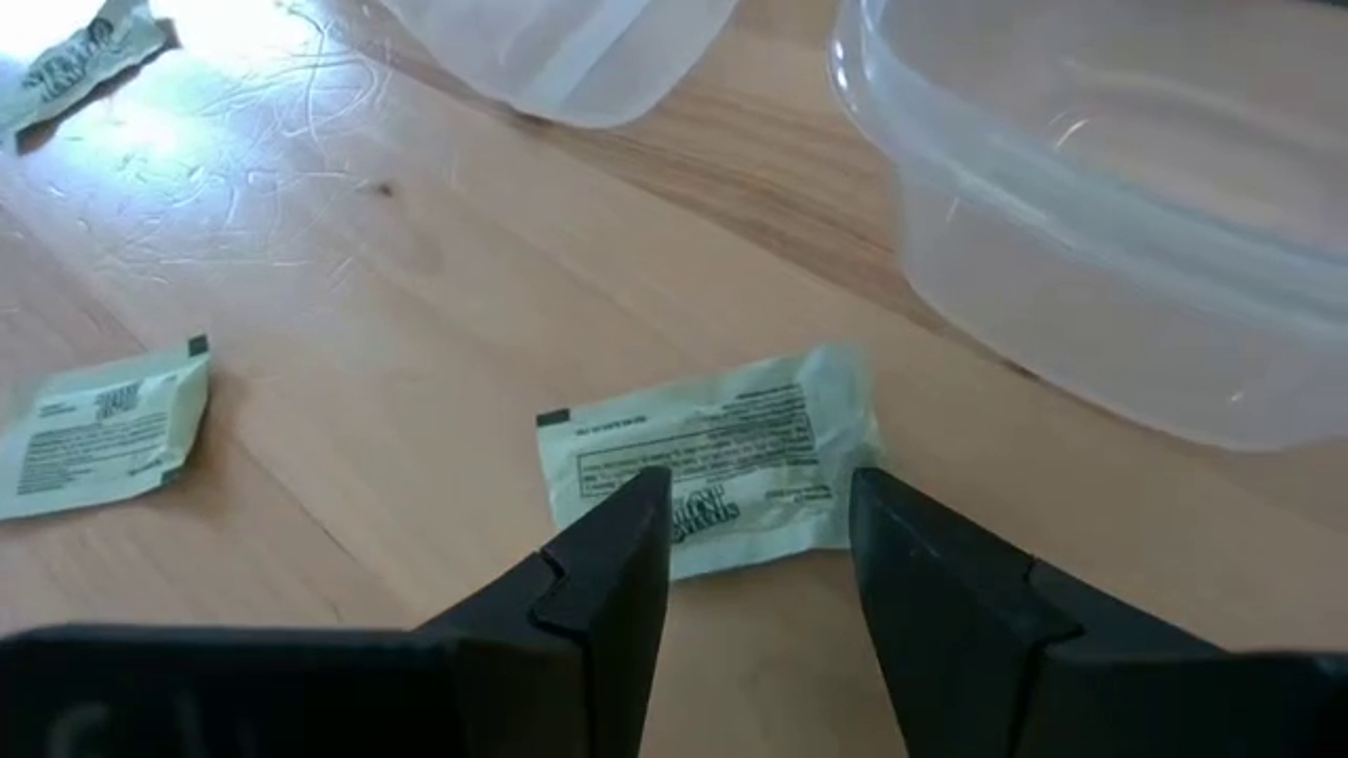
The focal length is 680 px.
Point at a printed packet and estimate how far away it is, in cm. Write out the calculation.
Position in the image: (706, 457)
Edges: (550, 510), (878, 437)
Apparent size = √((878 − 550)² + (510 − 437)²) = 336 px
Physical size ≈ 6.0 cm
Depth = focal length × physical size / apparent size = 680 × 6.0 / 336 = 12.1 cm
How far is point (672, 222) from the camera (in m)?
0.141
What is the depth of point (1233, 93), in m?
0.121
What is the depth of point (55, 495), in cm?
15.5
